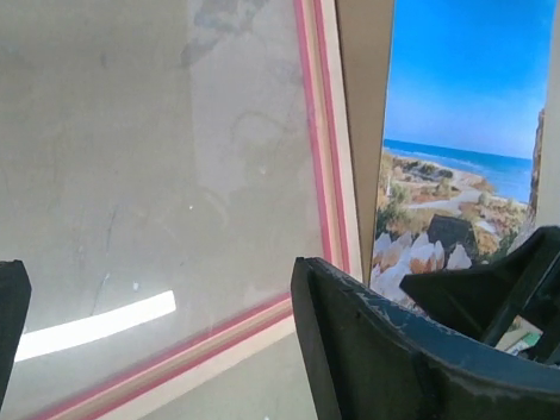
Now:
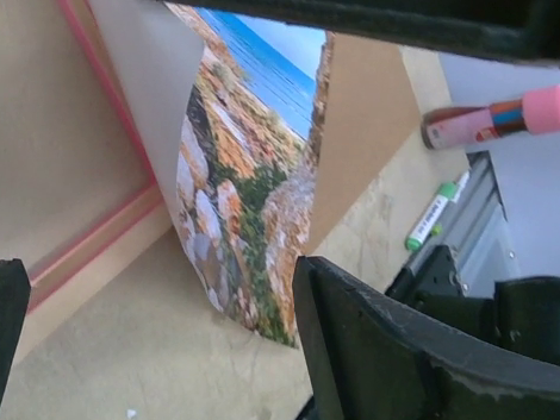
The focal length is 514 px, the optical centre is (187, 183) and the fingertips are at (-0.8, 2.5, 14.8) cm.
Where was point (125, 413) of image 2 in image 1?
[262, 418]
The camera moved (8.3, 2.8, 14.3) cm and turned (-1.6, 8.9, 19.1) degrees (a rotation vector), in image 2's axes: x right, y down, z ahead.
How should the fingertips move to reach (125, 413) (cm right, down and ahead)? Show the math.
Match in image 1: (262, 418)
Lens distortion: small
Corrected for the turn = (262, 418) rotated by (1.6, -8.9, -19.1) degrees = (251, 373)
Shift in x = 251 - 125 = 126 px
Pixels from centre = 251 - 187 = 64 px
Depth = (focal length × move right - pixels from centre × move ahead) / shift = (514 × 8.3 - 64 × 14.3) / 126 = (4266.2 - 915.2) / 126 = 3351 / 126 = 26.6 cm
Right of the camera = (x - centre x) × depth / focal length = (125 - 187) × 26.6 / 514 = -3.2 cm
Down from the camera = (y - centre y) × depth / focal length = (413 - 183) × 26.6 / 514 = 11.9 cm
From the fingertips = (right, down, depth) - fingertips = (-3.2, 11.9, 26.6) - (-0.8, 2.5, 14.8) = (-2.4, 9.4, 11.8) cm
Is that point where the fingertips would close? no
